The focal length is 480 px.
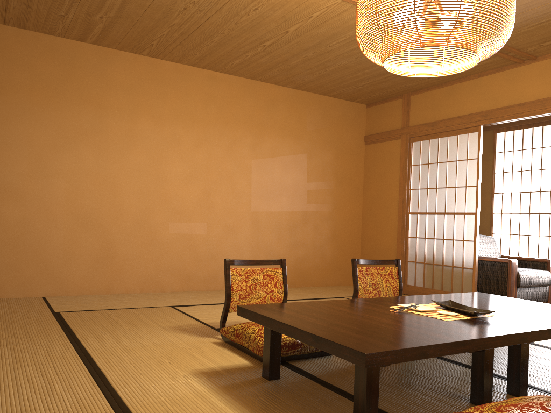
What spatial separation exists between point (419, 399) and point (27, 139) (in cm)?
405

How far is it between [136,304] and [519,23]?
4042 mm

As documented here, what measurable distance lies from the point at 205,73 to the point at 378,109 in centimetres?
241

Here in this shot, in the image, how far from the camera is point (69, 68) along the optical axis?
4645 millimetres

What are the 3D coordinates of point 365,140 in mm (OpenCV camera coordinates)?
(1237, -1049, 6588)

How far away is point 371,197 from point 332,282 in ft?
4.16

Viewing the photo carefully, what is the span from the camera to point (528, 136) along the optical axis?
10.6 metres

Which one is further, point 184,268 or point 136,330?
point 184,268

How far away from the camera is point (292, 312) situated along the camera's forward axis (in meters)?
2.37

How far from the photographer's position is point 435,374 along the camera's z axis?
8.64 feet

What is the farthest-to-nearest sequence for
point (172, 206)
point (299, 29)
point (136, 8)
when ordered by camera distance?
1. point (172, 206)
2. point (299, 29)
3. point (136, 8)

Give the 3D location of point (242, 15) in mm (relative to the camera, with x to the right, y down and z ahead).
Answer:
(-269, -1655, 3943)

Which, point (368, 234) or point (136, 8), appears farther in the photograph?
point (368, 234)

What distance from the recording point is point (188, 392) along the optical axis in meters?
2.20

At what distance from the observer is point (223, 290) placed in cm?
547

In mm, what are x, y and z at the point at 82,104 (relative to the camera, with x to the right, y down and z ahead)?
(-1909, -1106, 4708)

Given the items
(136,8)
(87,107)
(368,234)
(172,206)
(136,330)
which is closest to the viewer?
(136,330)

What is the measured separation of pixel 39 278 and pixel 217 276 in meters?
1.85

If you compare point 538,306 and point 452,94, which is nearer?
point 538,306

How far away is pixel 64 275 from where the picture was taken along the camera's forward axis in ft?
15.2

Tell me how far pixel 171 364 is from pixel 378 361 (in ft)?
4.39

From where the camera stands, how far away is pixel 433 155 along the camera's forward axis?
9137 mm

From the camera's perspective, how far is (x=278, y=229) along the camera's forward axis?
19.3 feet
